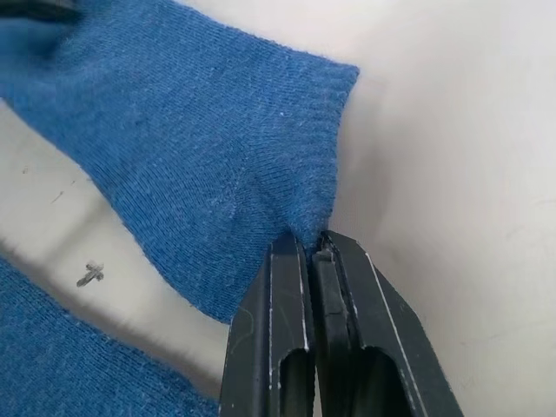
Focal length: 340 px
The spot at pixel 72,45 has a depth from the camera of 13.0 cm.
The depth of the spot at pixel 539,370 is 8.9 cm.
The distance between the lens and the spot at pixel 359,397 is 6.1 cm.
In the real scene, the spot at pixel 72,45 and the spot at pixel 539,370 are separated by 18.5 cm, point to point.
